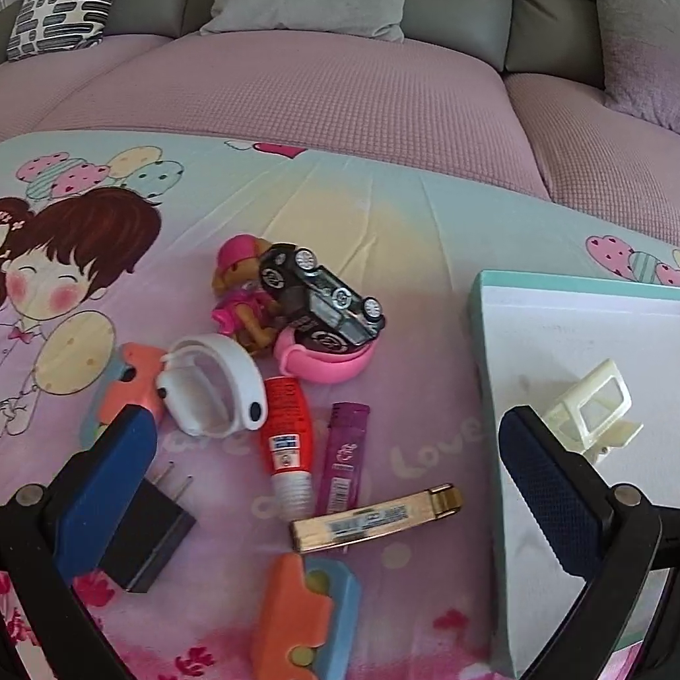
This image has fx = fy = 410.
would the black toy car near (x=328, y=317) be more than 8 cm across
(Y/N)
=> N.
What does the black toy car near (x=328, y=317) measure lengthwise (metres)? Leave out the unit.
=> 0.068
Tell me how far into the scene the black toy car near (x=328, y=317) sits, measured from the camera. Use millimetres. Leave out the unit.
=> 198
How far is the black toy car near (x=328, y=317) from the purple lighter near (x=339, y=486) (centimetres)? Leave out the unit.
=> 8.4
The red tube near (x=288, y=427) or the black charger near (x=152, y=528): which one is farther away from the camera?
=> red tube
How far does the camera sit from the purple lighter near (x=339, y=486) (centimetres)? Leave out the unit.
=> 18.0
